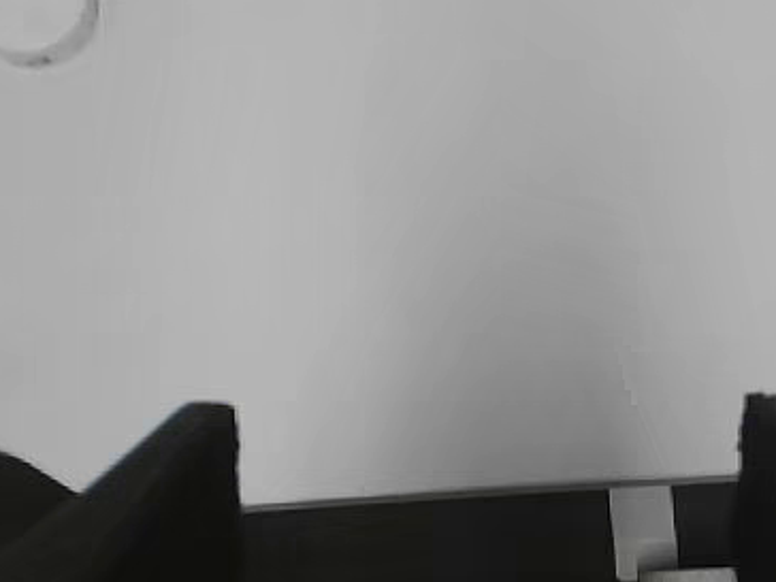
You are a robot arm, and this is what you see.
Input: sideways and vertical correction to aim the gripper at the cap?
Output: Left 0.15 meters and up 0.00 meters
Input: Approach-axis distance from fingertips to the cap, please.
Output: ~0.26 meters
